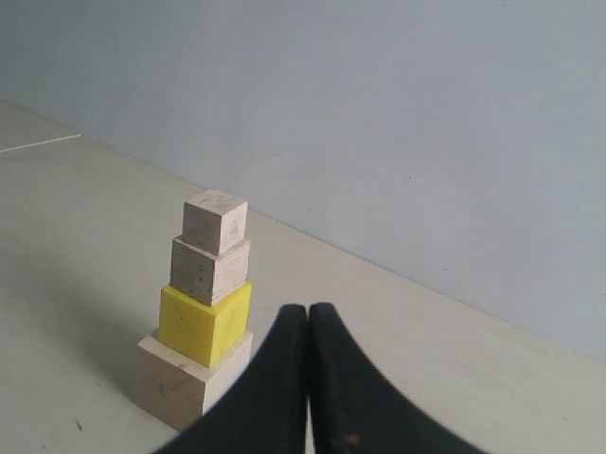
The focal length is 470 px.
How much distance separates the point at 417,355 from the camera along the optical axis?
2.014 feet

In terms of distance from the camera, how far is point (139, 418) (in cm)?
46.6

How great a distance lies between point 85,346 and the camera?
0.54m

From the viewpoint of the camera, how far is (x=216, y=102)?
0.88 metres

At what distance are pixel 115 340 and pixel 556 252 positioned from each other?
1.913 feet

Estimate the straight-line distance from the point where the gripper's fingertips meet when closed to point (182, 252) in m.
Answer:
0.31

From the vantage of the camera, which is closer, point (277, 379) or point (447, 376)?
point (277, 379)

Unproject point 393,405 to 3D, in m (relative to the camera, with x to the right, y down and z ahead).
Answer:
(0.014, 0.031, 0.073)

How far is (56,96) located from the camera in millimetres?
1134

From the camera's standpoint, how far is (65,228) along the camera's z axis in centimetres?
74.7

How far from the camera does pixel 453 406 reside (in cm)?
54.5

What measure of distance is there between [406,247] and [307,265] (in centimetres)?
16.5

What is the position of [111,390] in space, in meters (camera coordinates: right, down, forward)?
(-0.198, 0.189, 0.490)

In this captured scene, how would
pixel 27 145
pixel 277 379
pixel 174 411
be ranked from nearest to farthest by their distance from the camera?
1. pixel 277 379
2. pixel 174 411
3. pixel 27 145

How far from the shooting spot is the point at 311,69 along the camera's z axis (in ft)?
2.48

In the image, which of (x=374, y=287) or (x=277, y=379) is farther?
(x=374, y=287)

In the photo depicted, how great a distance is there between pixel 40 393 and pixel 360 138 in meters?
0.54

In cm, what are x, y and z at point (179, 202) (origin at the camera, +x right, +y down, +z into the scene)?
(-23.2, -1.1, 89.0)

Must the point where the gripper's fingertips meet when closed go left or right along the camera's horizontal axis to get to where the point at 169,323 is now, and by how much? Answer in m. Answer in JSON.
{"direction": "left", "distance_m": 0.124}

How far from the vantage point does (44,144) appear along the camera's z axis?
3.390 ft

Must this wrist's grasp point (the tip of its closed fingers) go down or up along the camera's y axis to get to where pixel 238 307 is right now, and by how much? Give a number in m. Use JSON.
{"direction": "down", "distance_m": 0.061}

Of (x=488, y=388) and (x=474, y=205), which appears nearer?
(x=488, y=388)

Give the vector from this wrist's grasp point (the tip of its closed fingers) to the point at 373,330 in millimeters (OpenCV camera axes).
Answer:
(98, 134, 523)

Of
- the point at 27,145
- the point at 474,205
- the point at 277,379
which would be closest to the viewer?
the point at 277,379

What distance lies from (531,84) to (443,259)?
0.28 meters

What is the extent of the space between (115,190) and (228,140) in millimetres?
235

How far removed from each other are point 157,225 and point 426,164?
1.497ft
